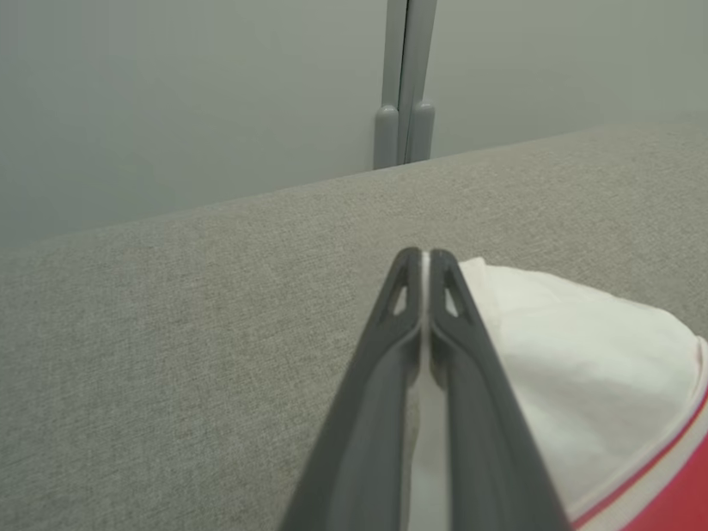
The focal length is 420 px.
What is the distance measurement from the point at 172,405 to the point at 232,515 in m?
0.055

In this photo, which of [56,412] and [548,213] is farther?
[548,213]

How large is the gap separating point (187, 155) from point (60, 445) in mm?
486

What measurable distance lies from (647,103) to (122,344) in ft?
3.541

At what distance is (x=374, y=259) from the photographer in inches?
9.91

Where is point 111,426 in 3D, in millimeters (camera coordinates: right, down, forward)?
(-99, 66, 188)

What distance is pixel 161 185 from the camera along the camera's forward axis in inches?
24.36

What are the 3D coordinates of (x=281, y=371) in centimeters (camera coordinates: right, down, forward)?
(-3.3, 4.9, 20.3)

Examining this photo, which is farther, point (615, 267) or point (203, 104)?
point (203, 104)

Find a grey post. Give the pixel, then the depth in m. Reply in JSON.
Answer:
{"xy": [403, 49], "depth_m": 0.605}

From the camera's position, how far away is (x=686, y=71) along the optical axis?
2.690 feet

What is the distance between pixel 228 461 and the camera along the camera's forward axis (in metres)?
0.177

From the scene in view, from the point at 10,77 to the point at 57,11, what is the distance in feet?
0.297

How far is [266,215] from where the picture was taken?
28.8 centimetres

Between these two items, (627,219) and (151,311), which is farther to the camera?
(627,219)

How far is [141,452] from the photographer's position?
0.591 feet

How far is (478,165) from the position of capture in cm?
33.7

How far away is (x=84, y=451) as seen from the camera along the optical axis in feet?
0.594
